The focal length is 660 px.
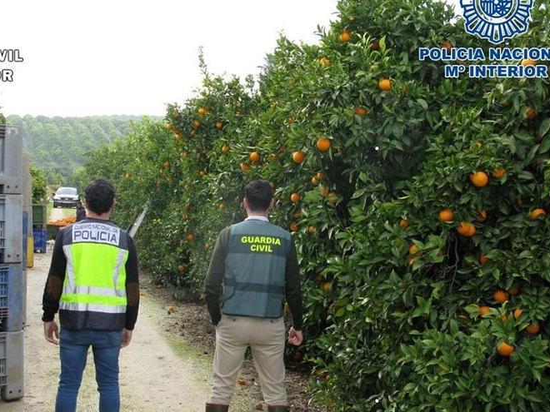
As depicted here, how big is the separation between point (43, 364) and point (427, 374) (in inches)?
180

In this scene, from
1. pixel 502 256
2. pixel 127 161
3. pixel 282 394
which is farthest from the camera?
pixel 127 161

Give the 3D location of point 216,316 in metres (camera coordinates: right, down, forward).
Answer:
(-0.39, 0.74, 4.42)

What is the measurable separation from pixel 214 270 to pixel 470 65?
2387 millimetres

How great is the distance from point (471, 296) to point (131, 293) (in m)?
2.11

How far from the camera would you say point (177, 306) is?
35.0 feet

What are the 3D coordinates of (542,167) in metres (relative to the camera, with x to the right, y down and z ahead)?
(1.47, -0.21, 3.72)

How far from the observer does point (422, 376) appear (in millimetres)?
3794

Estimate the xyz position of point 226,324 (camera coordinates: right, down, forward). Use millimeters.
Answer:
(-324, 785, 4388)

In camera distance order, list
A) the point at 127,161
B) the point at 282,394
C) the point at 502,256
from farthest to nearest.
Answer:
the point at 127,161, the point at 282,394, the point at 502,256

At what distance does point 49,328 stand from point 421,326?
2392mm

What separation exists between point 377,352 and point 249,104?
19.2 feet

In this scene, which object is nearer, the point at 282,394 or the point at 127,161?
the point at 282,394

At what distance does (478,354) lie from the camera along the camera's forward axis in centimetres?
352

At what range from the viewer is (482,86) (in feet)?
15.6

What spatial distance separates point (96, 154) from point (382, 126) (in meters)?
27.3

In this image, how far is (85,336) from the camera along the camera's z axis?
13.4 ft

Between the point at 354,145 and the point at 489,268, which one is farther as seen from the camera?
the point at 354,145

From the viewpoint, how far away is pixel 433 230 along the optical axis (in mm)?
4038

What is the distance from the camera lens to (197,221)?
10.1 meters

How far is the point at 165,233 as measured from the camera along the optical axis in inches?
468

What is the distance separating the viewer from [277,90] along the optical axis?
22.1 feet

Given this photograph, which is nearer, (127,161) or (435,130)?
(435,130)
